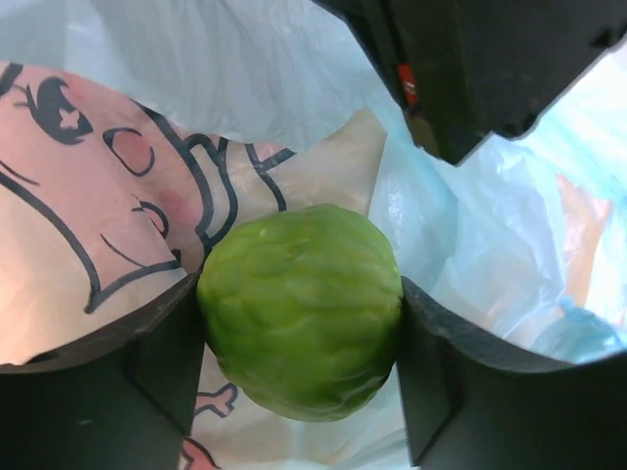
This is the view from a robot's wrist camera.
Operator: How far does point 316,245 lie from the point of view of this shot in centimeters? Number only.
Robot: 11.9
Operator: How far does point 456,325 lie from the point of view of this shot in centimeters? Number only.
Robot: 9.3
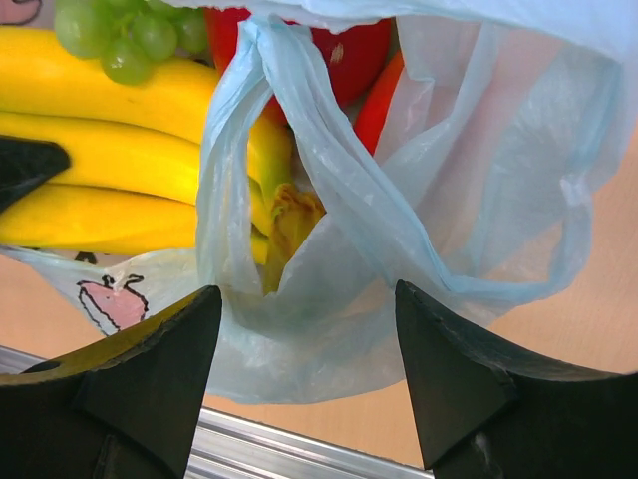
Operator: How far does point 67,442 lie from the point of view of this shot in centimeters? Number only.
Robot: 6.2
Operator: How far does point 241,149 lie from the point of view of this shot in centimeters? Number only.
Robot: 13.7
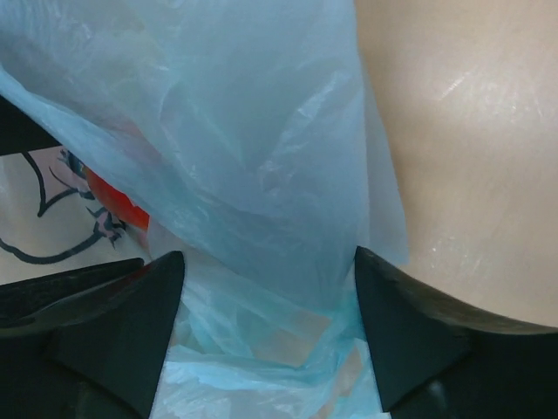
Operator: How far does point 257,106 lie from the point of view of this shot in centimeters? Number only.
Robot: 16.0
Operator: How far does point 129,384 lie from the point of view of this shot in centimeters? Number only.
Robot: 9.4
